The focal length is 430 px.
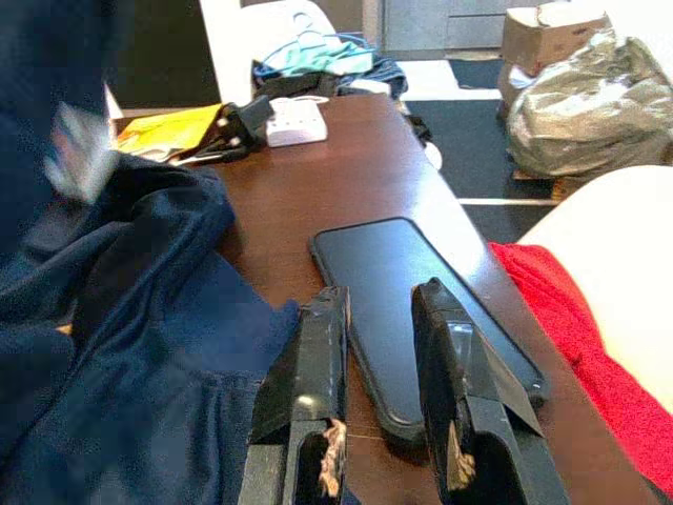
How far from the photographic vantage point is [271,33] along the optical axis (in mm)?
1083

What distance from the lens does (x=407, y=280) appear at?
243 mm

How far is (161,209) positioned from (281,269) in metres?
0.081

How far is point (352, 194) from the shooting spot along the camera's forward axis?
35.2 cm

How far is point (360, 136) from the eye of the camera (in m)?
0.449

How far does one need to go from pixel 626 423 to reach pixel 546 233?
0.164 meters

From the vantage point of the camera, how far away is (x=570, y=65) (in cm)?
142.0

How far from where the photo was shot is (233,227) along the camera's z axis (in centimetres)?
31.8

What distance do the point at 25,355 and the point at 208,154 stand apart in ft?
0.965

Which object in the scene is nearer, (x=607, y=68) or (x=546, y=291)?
(x=546, y=291)

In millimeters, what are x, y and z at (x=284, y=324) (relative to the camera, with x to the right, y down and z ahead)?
(-27, 40, 218)

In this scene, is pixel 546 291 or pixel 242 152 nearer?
pixel 546 291

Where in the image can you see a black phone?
[387, 305]

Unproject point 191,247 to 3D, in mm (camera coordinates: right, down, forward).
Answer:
(-87, 1, 256)

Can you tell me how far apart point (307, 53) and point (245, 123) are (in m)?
0.758

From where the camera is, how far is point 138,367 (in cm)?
19.4

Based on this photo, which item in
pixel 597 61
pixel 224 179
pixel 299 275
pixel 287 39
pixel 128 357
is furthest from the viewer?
pixel 597 61

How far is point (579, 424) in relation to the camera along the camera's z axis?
0.178 meters
